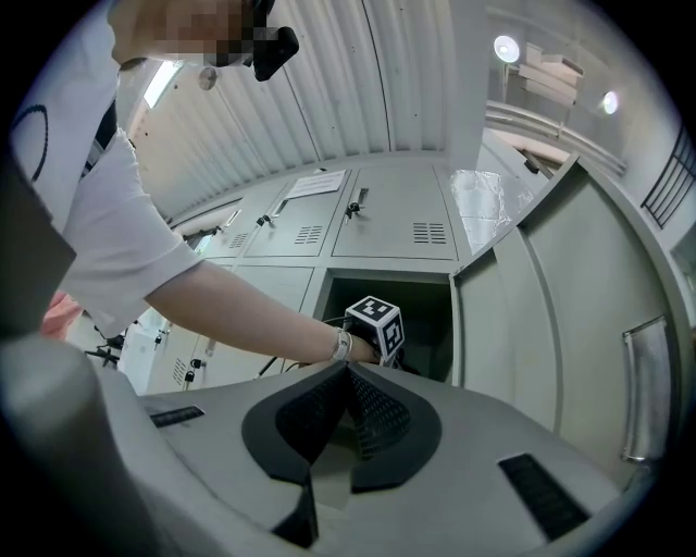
Check which of pixel 309,260 and pixel 414,177 is farther from the camera. Answer in a sentence.
Between pixel 309,260 and pixel 414,177, the object deeper in the scene is pixel 414,177.
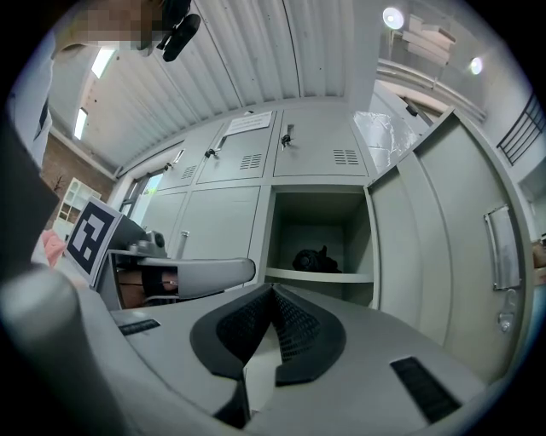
Check which of pixel 306,235 and pixel 212,290 is farther from the camera. Answer in a sentence.
Between pixel 306,235 and pixel 212,290, the object deeper in the scene is pixel 306,235.
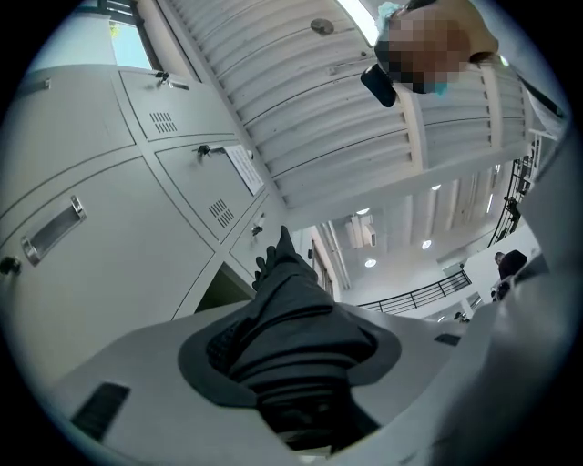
Check which of pixel 280,132 and pixel 396,258 is farther from the camera. Answer in a sentence.
Between pixel 280,132 and pixel 396,258, the object deeper in the scene is pixel 396,258.
